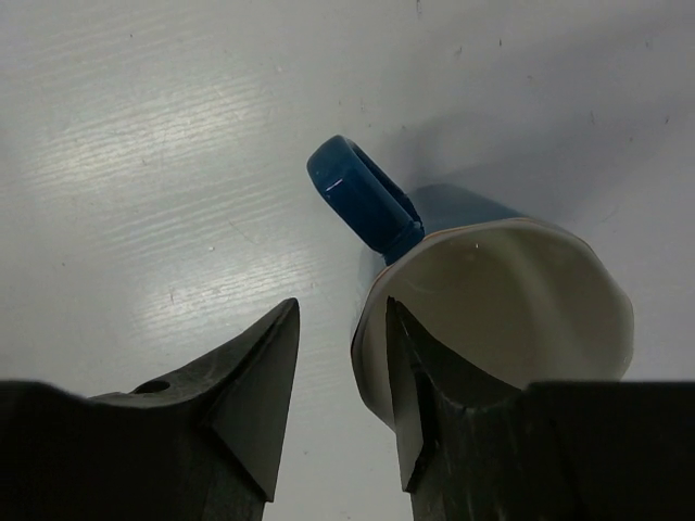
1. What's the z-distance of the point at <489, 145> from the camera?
22 centimeters
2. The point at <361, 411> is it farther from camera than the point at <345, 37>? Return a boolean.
true
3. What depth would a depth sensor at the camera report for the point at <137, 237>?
23 centimeters
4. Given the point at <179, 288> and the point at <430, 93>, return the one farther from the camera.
the point at <179, 288>
